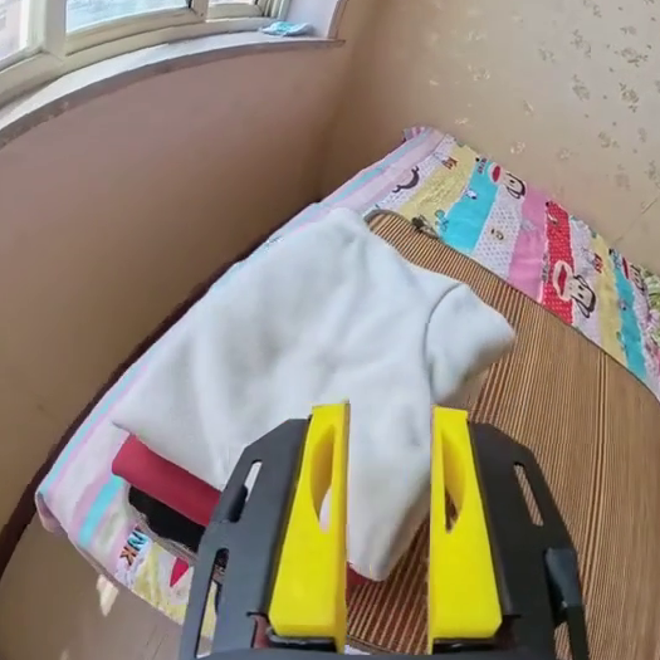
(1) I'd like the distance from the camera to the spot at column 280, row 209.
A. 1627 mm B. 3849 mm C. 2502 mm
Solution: A
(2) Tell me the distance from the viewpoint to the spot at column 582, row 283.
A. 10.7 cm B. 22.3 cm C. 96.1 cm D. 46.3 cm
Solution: C
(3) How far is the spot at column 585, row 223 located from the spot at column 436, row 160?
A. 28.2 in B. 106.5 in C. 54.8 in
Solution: A
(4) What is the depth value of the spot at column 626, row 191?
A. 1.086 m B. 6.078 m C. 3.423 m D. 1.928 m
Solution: A
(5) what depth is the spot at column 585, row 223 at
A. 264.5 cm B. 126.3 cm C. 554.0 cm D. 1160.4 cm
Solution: B
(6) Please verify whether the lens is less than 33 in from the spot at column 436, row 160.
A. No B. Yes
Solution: A
